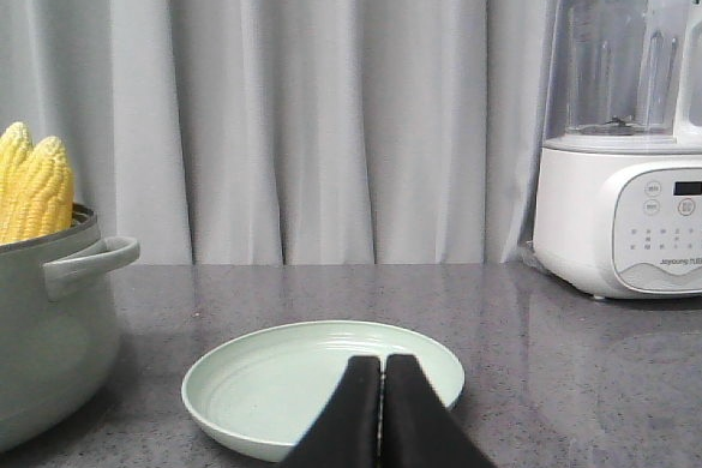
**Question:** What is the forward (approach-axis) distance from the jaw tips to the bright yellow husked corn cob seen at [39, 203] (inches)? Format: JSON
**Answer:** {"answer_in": 12.2}

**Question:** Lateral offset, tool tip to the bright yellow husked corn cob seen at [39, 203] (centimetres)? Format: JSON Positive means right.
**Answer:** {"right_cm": -24.0}

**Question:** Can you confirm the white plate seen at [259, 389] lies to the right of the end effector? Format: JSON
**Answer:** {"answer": false}

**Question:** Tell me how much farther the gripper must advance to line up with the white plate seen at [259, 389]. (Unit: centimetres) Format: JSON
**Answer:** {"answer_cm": 27.6}

